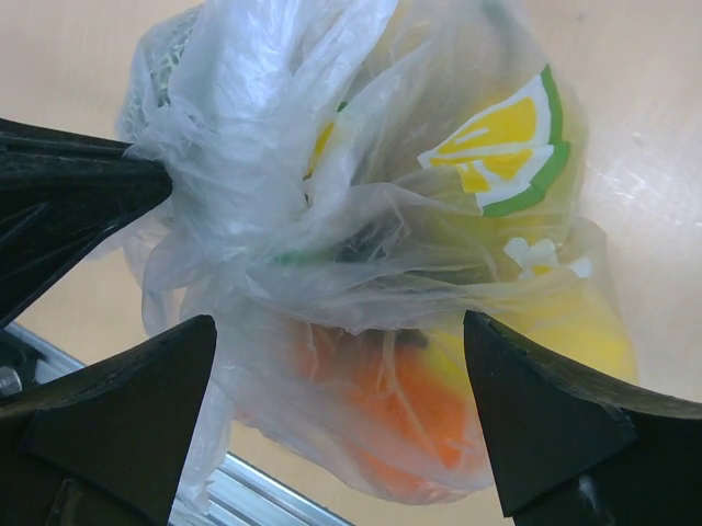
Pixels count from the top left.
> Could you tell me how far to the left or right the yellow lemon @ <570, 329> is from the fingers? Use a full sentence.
The left-right offset of the yellow lemon @ <570, 329> with respect to the end effector is 10.5 cm right.
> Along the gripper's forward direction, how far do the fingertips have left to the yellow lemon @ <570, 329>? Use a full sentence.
For the fingertips to be even with the yellow lemon @ <570, 329>, the arm must advance 2.3 cm.
